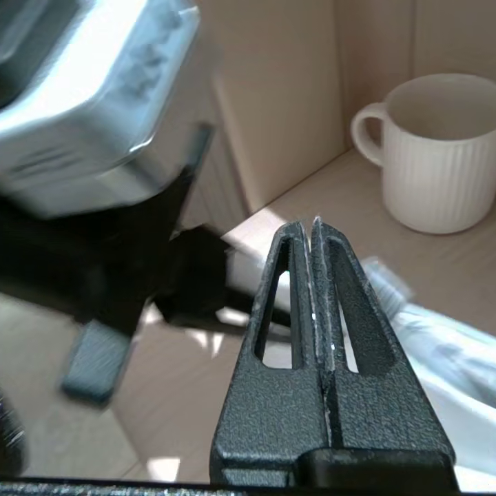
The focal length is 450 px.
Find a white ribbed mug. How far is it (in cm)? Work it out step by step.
Location: (447, 114)
Opposite edges: (413, 80), (483, 217)
Span in the image = √((483 − 413)² + (217 − 80)²) = 154 px
Actual span ≈ 12.1 cm
Distance = focal length × actual span / span in the image = 450 × 12.1 / 154 = 35.4 cm
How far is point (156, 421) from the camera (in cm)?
30.4
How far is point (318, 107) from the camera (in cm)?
39.8
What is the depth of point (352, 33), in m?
0.377
